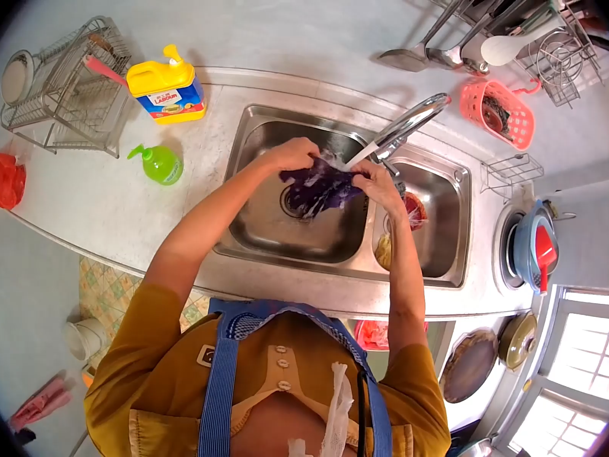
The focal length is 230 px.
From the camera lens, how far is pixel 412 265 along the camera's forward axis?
1.227ft

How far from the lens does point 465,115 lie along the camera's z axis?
0.379m

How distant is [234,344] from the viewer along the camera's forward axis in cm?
21.5

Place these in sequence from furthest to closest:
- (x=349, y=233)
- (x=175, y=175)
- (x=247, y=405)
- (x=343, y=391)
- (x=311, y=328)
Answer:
(x=349, y=233) > (x=175, y=175) > (x=311, y=328) > (x=343, y=391) > (x=247, y=405)

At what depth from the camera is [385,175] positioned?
405mm

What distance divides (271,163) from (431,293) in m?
0.560

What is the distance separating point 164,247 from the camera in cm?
26.9

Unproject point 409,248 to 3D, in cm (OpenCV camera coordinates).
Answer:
(18.2, 3.5, 37.8)

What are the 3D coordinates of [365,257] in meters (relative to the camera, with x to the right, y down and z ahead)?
(0.166, 0.080, 0.623)

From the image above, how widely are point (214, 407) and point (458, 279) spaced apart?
0.751 m

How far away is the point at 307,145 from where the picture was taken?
1.296ft

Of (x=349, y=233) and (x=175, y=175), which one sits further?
(x=349, y=233)

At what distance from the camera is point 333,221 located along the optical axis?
2.605 ft

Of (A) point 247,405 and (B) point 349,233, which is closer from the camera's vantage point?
(A) point 247,405

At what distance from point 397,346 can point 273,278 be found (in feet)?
1.038

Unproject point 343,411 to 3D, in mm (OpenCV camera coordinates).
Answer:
(32, 156, 153)

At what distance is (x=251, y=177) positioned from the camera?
336mm

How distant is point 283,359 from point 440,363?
0.734 meters

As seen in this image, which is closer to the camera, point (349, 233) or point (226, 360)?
point (226, 360)

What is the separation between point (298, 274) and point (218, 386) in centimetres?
39.4

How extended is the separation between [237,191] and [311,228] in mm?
484

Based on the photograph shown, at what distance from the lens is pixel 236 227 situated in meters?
0.686

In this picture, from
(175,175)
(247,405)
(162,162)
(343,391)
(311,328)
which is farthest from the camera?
(175,175)
